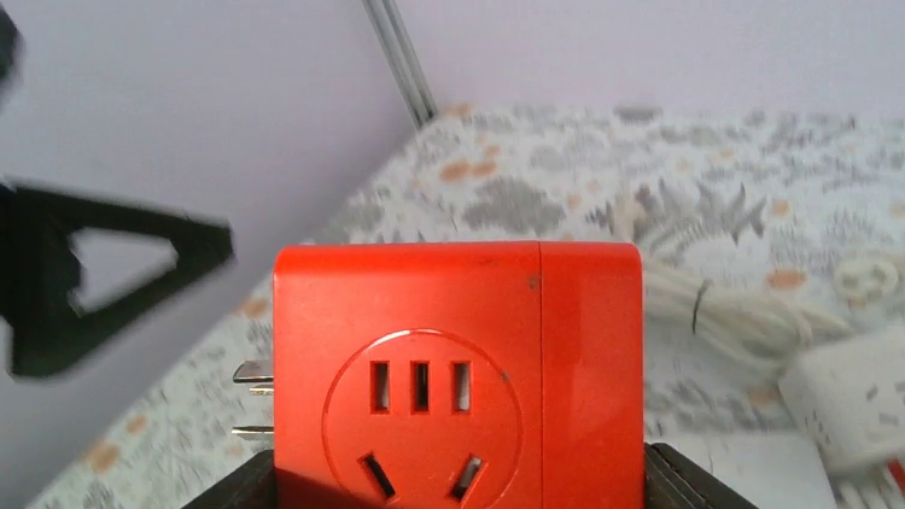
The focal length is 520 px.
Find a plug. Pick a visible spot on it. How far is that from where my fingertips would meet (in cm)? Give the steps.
Where the fingertips would meet: pixel (465, 478), depth ≈ 9.5 cm
Plug: pixel (873, 403), depth ≈ 25.2 cm
Ahead = object depth - fingertip depth = 25.2 - 9.5 = 15.7 cm
Right of the fingertips ≈ 20.4 cm
Down from the fingertips ≈ 2.0 cm
Total distance = sqrt(ahead^2 + right^2 + down^2) = sqrt(15.7^2 + 20.4^2 + 2.0^2) = 25.8 cm
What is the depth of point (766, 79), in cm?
49.9
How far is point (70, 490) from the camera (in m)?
0.485
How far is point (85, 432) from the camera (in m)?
0.567
